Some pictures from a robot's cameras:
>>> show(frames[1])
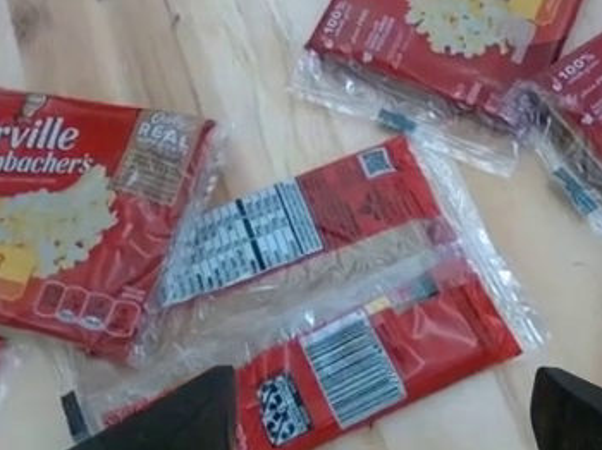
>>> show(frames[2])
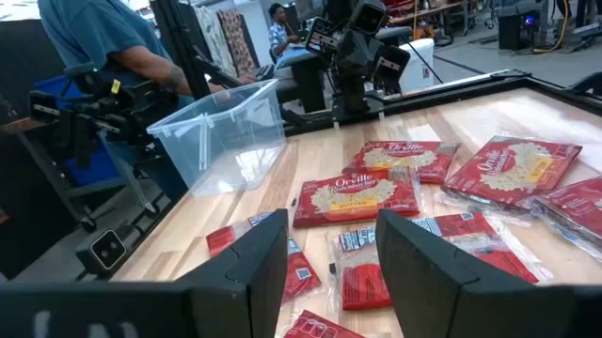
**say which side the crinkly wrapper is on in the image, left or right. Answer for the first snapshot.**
left

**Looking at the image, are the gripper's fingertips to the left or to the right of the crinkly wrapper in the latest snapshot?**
left

